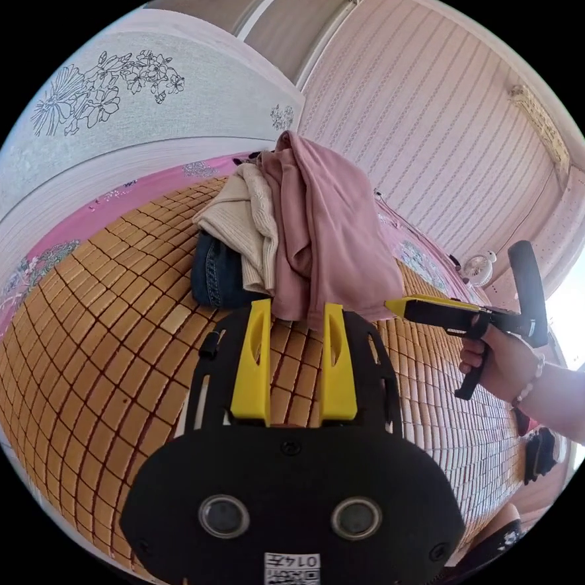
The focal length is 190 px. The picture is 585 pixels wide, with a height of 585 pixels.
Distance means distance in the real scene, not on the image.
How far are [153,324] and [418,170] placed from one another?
1824 millimetres

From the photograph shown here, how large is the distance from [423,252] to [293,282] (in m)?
1.010

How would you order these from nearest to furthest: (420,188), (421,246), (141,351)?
(141,351), (421,246), (420,188)

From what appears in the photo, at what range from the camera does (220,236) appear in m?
0.192

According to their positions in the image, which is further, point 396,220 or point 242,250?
point 396,220

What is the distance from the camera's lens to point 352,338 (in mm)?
89

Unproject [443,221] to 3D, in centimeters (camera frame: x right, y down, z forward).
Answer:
(137.3, -66.5, 128.5)

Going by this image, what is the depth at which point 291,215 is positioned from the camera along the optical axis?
7.28 inches

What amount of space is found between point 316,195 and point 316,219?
29mm

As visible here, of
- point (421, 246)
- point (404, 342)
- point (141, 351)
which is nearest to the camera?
point (141, 351)

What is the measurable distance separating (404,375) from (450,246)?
1.858m

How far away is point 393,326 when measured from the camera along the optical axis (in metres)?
0.332

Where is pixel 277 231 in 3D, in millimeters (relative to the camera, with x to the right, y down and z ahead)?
(-16, -65, 192)

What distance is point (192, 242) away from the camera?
25.6cm

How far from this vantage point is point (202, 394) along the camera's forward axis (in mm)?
64

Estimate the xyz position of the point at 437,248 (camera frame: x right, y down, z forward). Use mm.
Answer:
(1121, -350, 1151)

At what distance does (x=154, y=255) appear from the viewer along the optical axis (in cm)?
21.5

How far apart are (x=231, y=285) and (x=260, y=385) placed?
14.0cm

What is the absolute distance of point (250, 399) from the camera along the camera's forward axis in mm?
62

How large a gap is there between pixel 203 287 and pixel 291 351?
0.411 feet

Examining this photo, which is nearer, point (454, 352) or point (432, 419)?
point (432, 419)

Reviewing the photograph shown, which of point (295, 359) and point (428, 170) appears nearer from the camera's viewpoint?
point (295, 359)

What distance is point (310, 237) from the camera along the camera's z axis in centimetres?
18.4
